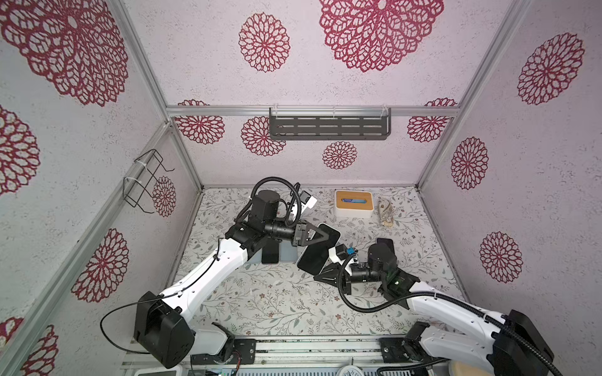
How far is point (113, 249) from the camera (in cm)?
70.8
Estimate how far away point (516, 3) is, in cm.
69.1
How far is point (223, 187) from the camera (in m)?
1.25
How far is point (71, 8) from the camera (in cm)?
56.6
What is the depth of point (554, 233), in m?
0.63
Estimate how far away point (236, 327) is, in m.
0.81
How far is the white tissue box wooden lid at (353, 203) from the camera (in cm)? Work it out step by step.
Endpoints: (333, 203), (373, 203)
Physical size ~ 18.7 cm
Size in pixels = 373 - 333 = 40 px
Focal length ~ 230 px
Distance from the camera = focal length * physical size / size in pixels = 230 * 18.7 / 40 = 107.5 cm
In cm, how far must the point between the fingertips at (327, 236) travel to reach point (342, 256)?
7.8
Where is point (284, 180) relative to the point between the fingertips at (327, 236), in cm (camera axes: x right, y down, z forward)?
-11.2, -14.3, -12.7
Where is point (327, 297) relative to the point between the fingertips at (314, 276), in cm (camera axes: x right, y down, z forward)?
6.1, 13.4, 18.9
